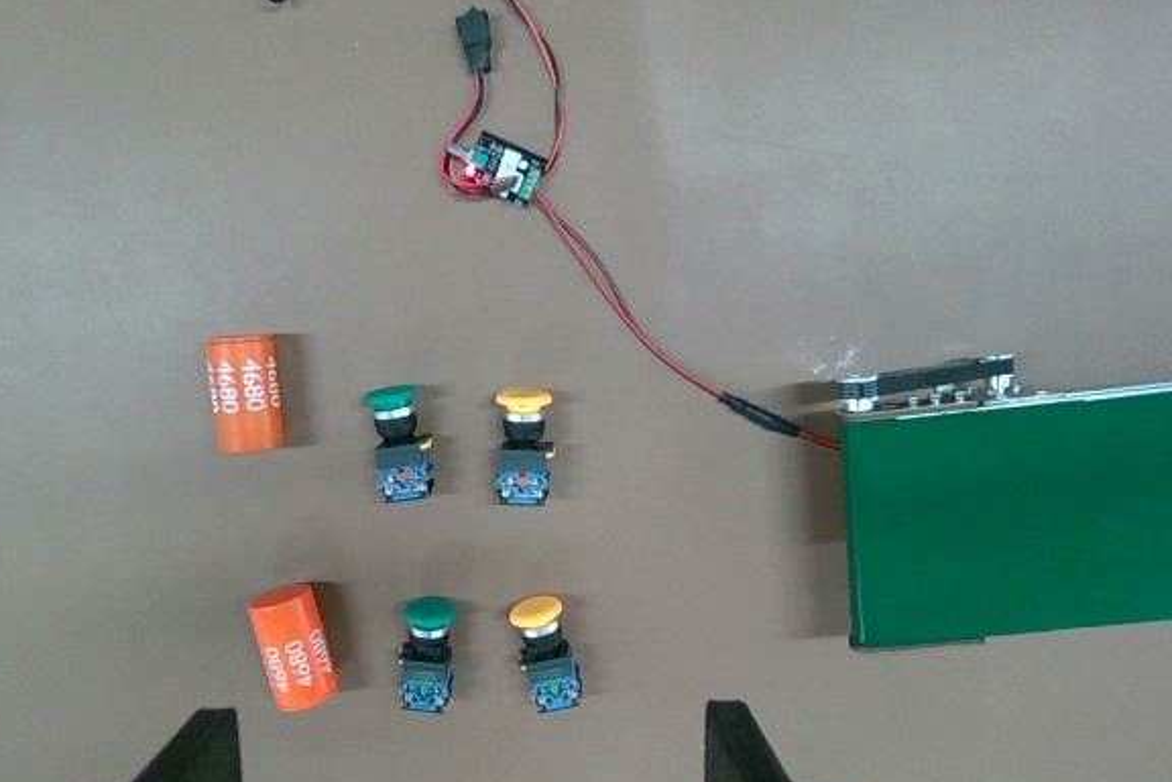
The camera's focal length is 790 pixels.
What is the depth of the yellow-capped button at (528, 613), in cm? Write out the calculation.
True size ~ 3.9 cm
Endpoints: (508, 618), (562, 607)
Size in the image = sqrt((562 - 508)**2 + (618 - 607)**2) = 55 px
Distance = focal length * true size / size in the image = 790 * 3.9 / 55 = 56.0 cm
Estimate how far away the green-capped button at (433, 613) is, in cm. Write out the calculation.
True size ~ 3.8 cm
Endpoints: (403, 613), (456, 613)
Size in the image = 456 - 403 = 53 px
Distance = focal length * true size / size in the image = 790 * 3.8 / 53 = 56.6 cm
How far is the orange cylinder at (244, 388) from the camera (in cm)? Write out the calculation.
True size ~ 7.9 cm
Endpoints: (239, 336), (252, 451)
Size in the image = sqrt((252 - 239)**2 + (451 - 336)**2) = 116 px
Distance = focal length * true size / size in the image = 790 * 7.9 / 116 = 53.8 cm
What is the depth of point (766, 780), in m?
0.119
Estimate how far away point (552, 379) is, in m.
0.563
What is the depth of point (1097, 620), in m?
0.490
